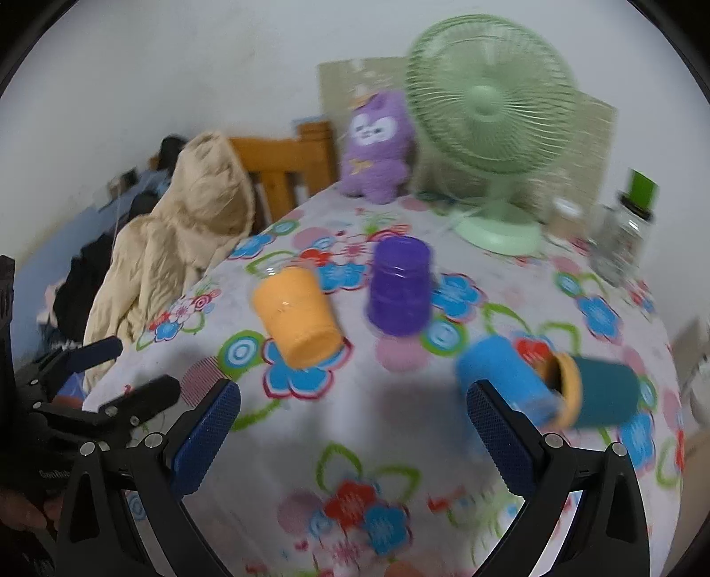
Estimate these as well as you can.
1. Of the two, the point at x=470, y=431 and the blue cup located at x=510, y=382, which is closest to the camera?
The blue cup located at x=510, y=382
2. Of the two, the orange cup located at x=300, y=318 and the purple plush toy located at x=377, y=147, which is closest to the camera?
The orange cup
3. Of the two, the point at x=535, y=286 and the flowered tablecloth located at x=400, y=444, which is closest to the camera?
The flowered tablecloth located at x=400, y=444
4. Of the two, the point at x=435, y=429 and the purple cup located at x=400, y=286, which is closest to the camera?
The point at x=435, y=429
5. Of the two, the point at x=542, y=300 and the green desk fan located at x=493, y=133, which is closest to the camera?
The green desk fan located at x=493, y=133
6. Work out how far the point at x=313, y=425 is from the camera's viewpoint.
Roughly 204 mm
